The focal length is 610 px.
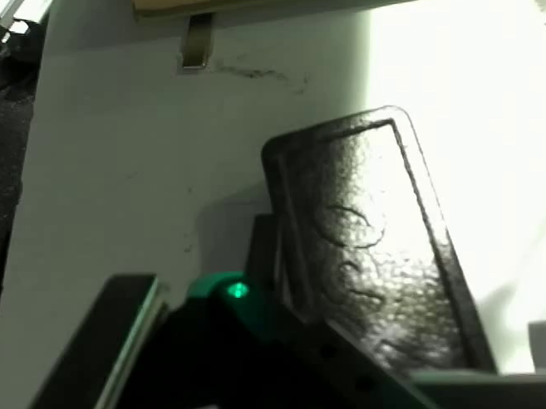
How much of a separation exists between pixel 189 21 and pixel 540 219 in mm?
164

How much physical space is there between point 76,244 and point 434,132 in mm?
139

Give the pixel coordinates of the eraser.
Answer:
(366, 229)

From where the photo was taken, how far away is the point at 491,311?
0.626 ft

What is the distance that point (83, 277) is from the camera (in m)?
0.226

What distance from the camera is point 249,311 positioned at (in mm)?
113

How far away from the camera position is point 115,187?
0.241 metres

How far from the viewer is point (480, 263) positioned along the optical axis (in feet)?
0.649

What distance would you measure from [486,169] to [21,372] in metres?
0.174

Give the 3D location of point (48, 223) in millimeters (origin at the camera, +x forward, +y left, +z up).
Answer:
(240, 85, -7)

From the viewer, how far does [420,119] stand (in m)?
0.225

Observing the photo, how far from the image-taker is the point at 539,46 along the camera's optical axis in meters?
0.228

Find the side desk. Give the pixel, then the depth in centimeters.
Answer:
[116, 129], 25.2 centimeters

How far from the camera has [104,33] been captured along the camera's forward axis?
0.274 meters

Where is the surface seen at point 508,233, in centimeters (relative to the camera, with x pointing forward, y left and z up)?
(20.0, -7.9, -1.0)

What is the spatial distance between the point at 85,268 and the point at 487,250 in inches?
5.60

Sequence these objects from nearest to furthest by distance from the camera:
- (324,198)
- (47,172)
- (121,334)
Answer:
1. (121,334)
2. (324,198)
3. (47,172)

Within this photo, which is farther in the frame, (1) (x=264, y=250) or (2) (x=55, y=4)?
(2) (x=55, y=4)

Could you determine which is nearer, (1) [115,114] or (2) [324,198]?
(2) [324,198]
